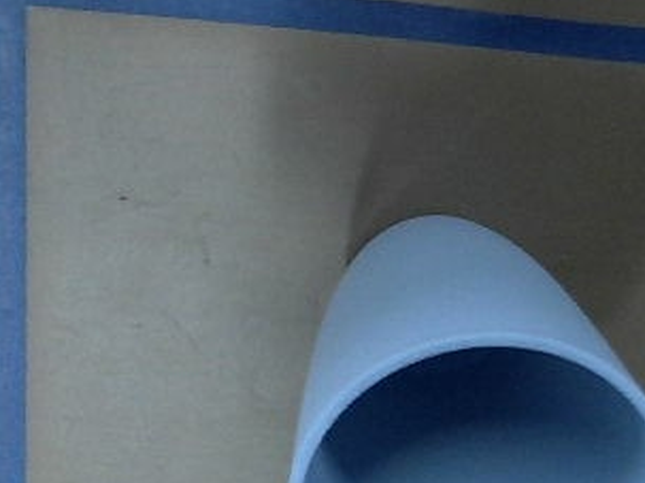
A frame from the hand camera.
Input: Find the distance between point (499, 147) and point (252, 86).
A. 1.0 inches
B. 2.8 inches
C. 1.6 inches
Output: B
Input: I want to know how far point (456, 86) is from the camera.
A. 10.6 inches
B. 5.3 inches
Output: A
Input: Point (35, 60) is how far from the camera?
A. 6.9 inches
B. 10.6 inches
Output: B
